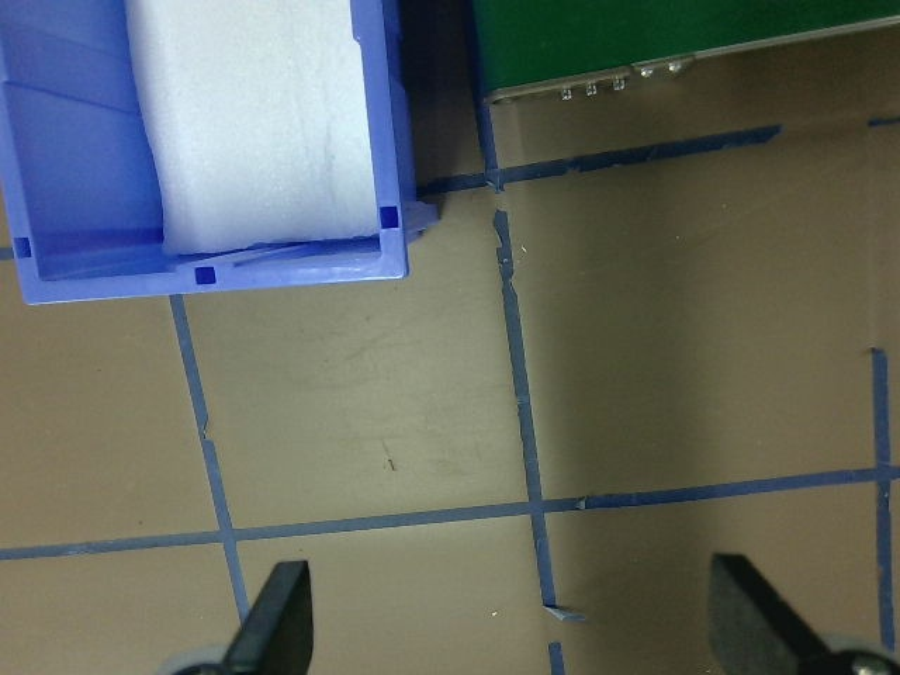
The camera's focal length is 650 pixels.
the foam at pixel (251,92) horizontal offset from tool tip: left: 14 centimetres
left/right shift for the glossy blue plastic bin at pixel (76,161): left: 22 centimetres
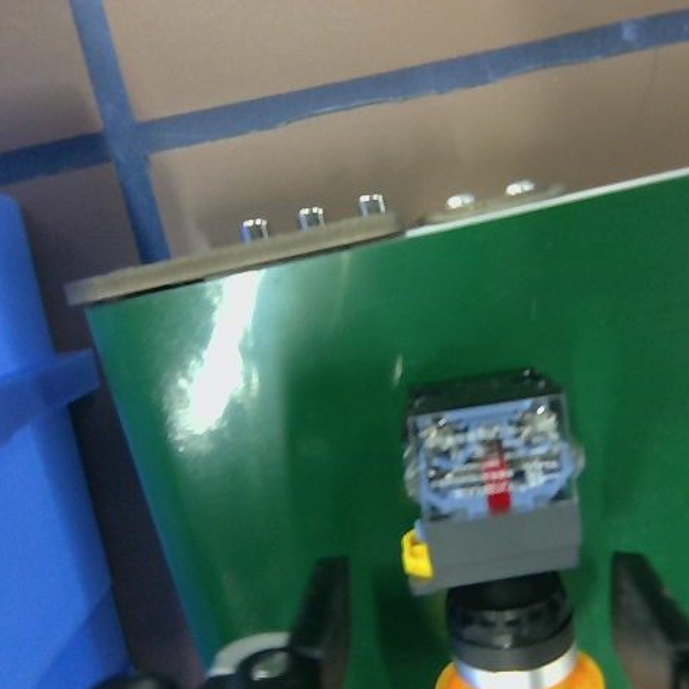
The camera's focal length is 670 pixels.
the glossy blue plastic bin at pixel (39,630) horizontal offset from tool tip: left: 12 centimetres
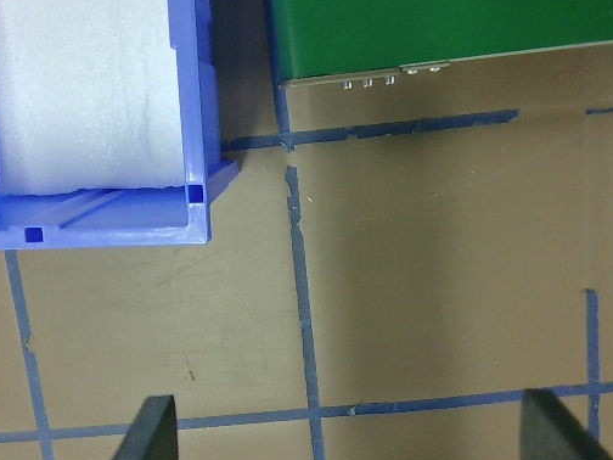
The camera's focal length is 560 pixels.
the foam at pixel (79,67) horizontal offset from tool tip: left: 17 centimetres
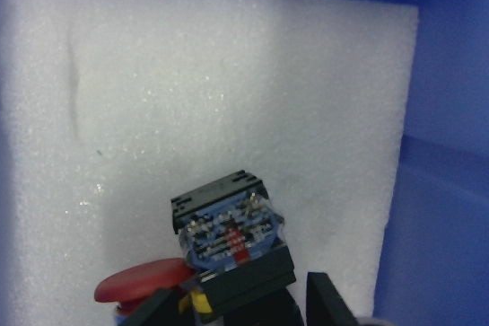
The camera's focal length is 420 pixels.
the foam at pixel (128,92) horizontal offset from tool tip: left: 5 centimetres
